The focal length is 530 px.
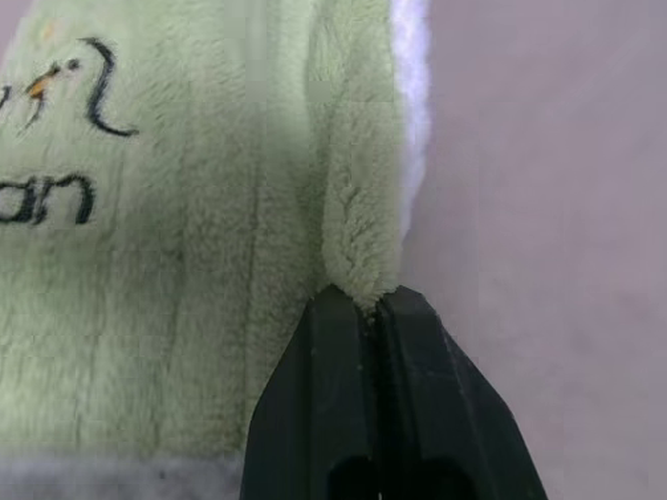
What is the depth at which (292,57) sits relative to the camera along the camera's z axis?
115mm

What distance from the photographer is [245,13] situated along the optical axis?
0.119 m

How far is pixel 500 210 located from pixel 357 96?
40 mm

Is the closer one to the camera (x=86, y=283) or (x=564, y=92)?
(x=86, y=283)

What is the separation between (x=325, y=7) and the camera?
118 millimetres

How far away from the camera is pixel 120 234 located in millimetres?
95

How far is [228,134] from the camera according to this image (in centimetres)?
10.5

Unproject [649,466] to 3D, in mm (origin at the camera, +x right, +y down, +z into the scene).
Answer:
(57, 39, 96)

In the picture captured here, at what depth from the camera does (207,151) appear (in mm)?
103

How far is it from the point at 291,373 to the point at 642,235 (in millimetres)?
88

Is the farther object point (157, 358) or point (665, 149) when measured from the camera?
point (665, 149)

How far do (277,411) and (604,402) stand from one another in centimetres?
6.9

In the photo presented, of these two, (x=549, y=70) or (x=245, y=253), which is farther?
(x=549, y=70)

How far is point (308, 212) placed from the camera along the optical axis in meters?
0.101

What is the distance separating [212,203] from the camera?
0.099 m

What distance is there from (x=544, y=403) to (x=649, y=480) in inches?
0.84

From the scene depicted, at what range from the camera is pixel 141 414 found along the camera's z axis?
0.268 ft

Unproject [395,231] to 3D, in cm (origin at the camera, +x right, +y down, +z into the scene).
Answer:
(1.1, -0.3, 9.5)

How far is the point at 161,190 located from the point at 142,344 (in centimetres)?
3.0

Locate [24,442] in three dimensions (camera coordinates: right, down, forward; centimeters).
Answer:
(-4.9, 3.1, 7.9)

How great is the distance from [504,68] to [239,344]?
0.311 feet
